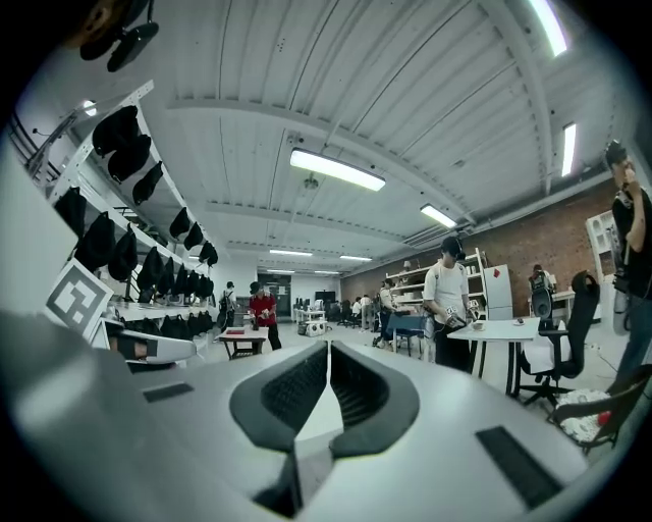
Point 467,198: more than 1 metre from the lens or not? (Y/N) Y
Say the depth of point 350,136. 1.38 metres
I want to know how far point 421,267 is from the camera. 4.29 metres
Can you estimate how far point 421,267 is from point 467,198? 2.41 metres
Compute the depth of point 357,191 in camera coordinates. 2.48 metres
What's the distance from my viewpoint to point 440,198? 2.18 metres
